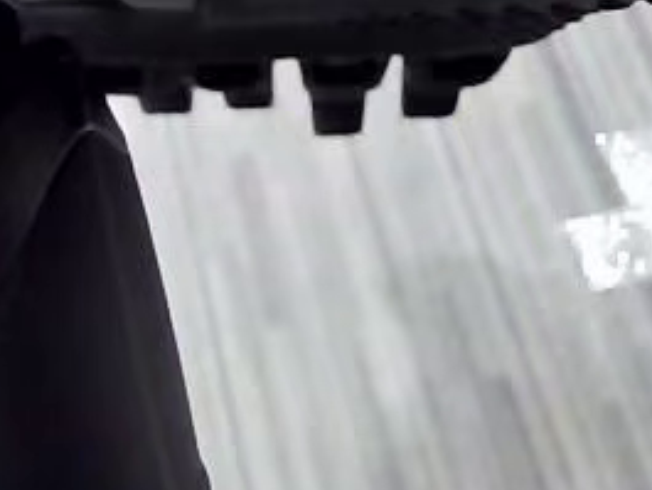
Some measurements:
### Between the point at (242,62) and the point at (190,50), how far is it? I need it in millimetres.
7 mm

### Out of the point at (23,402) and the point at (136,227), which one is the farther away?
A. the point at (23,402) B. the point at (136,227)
B. the point at (136,227)

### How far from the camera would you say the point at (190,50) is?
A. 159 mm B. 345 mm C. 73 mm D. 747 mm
C. 73 mm

